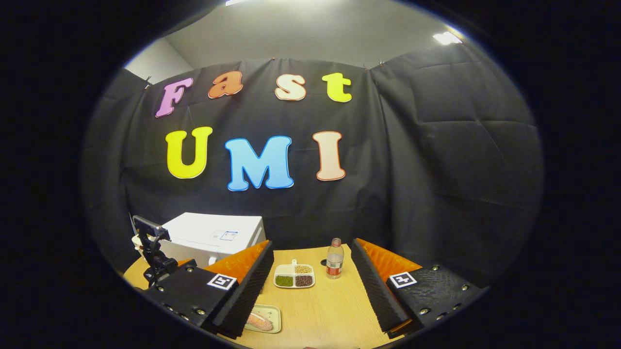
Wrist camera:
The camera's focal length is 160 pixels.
[request] When you look at this photo, can you tell me which of the two, the spot at <261, 156> or the microwave oven at <208, 237>, is positioned farther away from the camera that took it?
a. the spot at <261, 156>
b. the microwave oven at <208, 237>
[reply] a.
[request] What depth does the camera see the small bottle at <333, 264> at?
a. 44.9 cm
b. 75.2 cm
[reply] a.
[request] The divided dish at <293, 276> is how far from the camera?
a. 30.1 cm
b. 49.0 cm
[reply] b.
[request] Looking at this photo, would you say the spot at <182, 205> is nearer to the camera than the spot at <338, 274>?
a. No
b. Yes
[reply] a.
[request] Camera distance of the spot at <315, 100>?
a. 156.1 cm
b. 41.7 cm
c. 80.7 cm
d. 302.0 cm
[reply] c.
